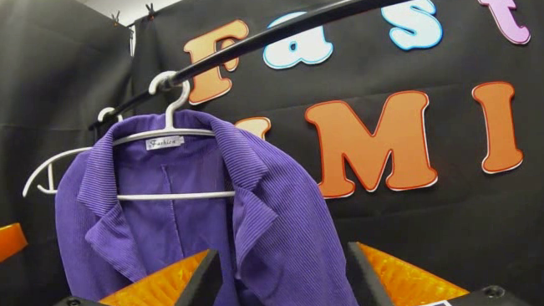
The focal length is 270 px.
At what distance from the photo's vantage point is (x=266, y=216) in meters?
0.30

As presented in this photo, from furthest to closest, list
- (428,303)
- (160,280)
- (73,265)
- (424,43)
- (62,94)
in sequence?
(62,94), (424,43), (73,265), (160,280), (428,303)

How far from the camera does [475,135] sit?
60.9cm

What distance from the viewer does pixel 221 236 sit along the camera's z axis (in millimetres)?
367

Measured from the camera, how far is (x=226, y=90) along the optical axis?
0.89m

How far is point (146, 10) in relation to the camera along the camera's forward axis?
44.09 inches

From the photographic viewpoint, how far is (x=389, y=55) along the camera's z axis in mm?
699

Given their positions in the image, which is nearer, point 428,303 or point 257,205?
point 428,303

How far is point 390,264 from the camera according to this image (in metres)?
0.12

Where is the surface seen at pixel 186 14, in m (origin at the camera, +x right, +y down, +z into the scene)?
(-0.384, -0.688, 1.000)

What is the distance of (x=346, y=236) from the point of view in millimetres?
741

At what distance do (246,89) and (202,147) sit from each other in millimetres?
541

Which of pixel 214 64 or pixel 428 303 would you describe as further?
pixel 214 64

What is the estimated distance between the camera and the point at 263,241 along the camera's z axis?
32.0cm

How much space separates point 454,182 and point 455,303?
28.51 inches

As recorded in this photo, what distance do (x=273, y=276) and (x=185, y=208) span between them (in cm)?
16.4

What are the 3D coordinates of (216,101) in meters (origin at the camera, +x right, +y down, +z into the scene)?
(-0.192, -0.200, 0.898)

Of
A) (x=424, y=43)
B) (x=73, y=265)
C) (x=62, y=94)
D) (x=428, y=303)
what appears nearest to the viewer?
(x=428, y=303)

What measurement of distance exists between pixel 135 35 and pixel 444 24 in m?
1.33

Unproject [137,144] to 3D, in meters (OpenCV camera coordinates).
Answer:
(-0.190, -0.012, 0.345)

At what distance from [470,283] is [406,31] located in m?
0.94

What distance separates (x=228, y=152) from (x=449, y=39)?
78.6 cm

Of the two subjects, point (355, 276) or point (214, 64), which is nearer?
point (355, 276)
